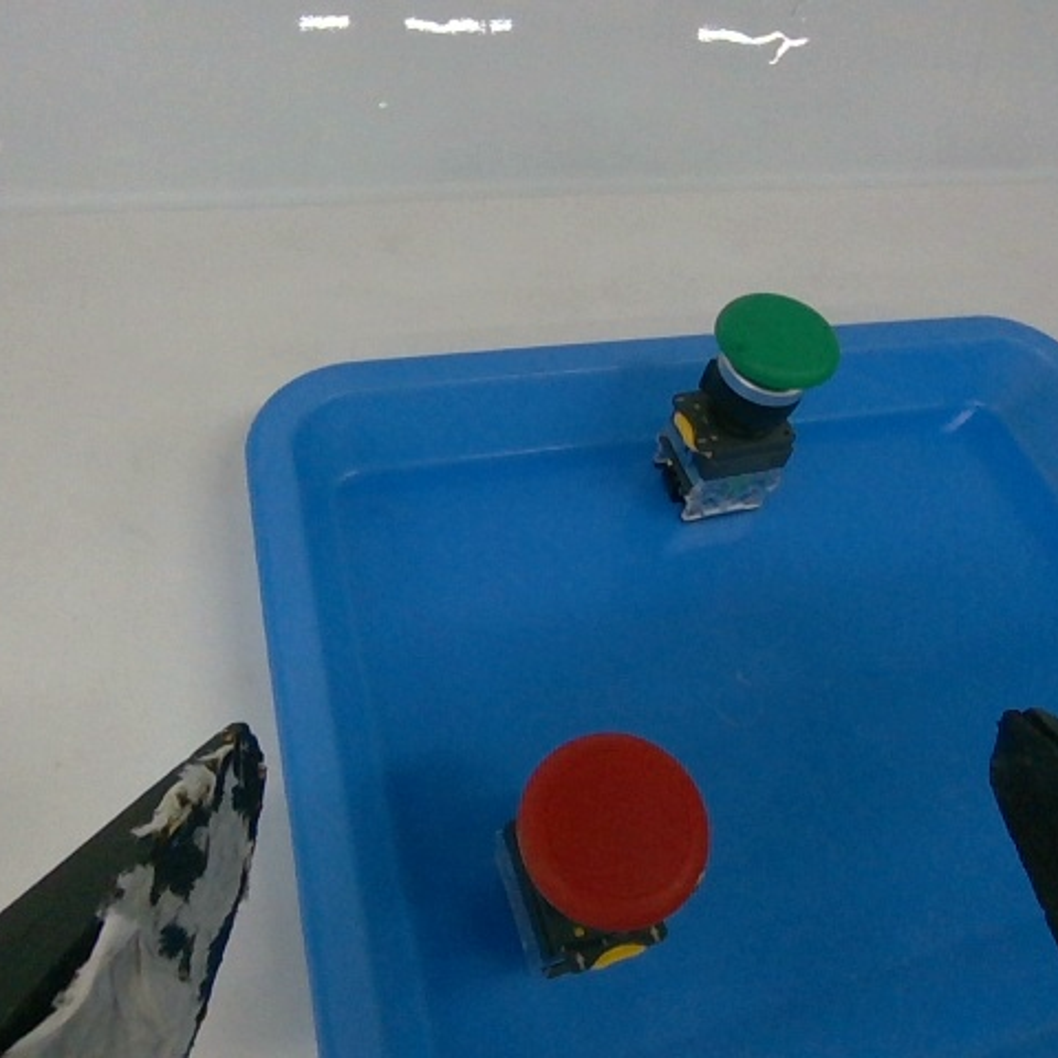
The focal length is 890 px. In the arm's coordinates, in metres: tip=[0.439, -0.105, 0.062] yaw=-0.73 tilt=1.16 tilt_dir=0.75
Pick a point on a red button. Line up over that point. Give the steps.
Red button: pixel (609, 832)
Spot straight below the gripper: (494, 981)
Gap right in the picture ≈ 0.015 m
Gap up in the picture ≈ 0.016 m
Picture right, in the arm's axes = (cos(yaw), sin(yaw)) = (cos(-0.73), sin(-0.73)) = (0.745, -0.667)
Picture up, in the arm's axes = (-sin(yaw), cos(yaw)) = (0.667, 0.745)
Move = gap right · picture right + gap up · picture up = 0.015 · (0.745, -0.667) + 0.016 · (0.667, 0.745) = (0.022, 0.002) m
Target = tip + move = (0.439, -0.105) + (0.022, 0.002) = (0.461, -0.103) m
Distance to move = √(0.022² + 0.002²) = 0.022 m
Lined up already (within 0.02 m)? 0.022 ≥ 0.02, so no
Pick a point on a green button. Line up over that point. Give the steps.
Green button: pixel (776, 342)
Spot straight below the gripper: (494, 981)
Gap right in the picture ≈ 0.074 m
Gap up in the picture ≈ 0.166 m
Picture right, in the arm's axes = (cos(yaw), sin(yaw)) = (cos(-0.73), sin(-0.73)) = (0.745, -0.667)
Picture up, in the arm's axes = (-sin(yaw), cos(yaw)) = (0.667, 0.745)
Move = gap right · picture right + gap up · picture up = 0.074 · (0.745, -0.667) + 0.166 · (0.667, 0.745) = (0.166, 0.074) m
Target = tip + move = (0.439, -0.105) + (0.166, 0.074) = (0.605, -0.031) m
Distance to move = √(0.166² + 0.074²) = 0.182 m
Lined up already (within 0.02 m)? 0.182 ≥ 0.02, so no
